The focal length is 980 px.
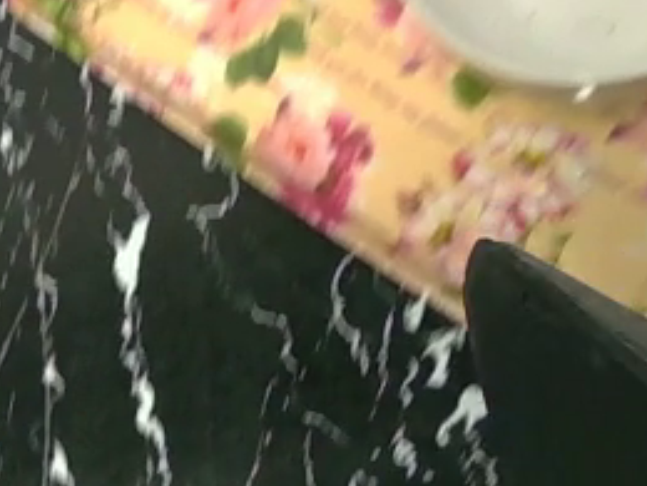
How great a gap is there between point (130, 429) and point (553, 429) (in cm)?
25.3

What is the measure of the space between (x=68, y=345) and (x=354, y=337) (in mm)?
111

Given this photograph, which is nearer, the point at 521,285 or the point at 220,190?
the point at 521,285

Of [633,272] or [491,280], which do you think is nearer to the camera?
[491,280]

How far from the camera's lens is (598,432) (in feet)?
0.357

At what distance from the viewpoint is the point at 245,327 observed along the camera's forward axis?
0.349m

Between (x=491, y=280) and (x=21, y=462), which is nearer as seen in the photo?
(x=491, y=280)

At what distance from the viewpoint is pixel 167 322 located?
1.174 ft

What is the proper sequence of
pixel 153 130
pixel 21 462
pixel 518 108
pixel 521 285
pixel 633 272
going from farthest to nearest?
pixel 153 130
pixel 21 462
pixel 518 108
pixel 633 272
pixel 521 285

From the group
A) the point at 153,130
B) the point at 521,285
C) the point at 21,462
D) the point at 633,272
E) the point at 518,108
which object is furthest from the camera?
the point at 153,130

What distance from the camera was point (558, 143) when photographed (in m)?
0.331

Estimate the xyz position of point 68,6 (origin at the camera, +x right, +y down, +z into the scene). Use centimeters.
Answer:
(-11.1, -10.3, 40.8)

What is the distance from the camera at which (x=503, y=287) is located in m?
0.137

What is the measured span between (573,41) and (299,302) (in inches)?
4.94

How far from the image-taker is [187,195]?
37.0 centimetres

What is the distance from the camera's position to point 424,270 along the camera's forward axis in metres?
0.333

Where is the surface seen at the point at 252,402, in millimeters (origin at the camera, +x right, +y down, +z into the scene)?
(-25, 54, 341)

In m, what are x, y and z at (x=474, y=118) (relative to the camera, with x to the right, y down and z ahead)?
(0.051, -0.043, 0.341)

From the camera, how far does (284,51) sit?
370mm

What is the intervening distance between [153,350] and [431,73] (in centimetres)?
14.1

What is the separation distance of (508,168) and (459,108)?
28mm

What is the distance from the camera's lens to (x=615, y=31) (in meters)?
0.315

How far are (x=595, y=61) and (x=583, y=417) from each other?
0.225 meters
